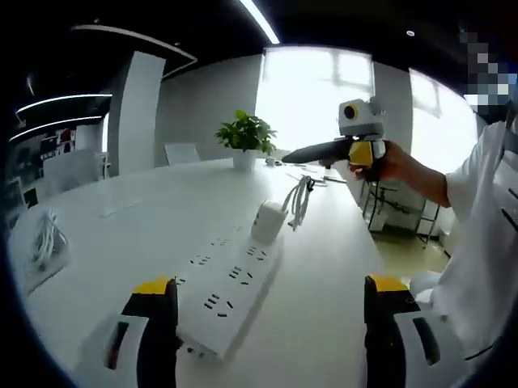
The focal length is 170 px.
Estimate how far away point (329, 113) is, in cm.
203.5
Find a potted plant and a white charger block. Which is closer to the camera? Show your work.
Potted plant: at (248, 135), depth ≈ 89.0 cm
White charger block: at (270, 216), depth ≈ 22.2 cm
Compare the depths: 22.2 < 89.0
Answer: white charger block
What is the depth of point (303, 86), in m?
2.025
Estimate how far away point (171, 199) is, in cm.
43.8
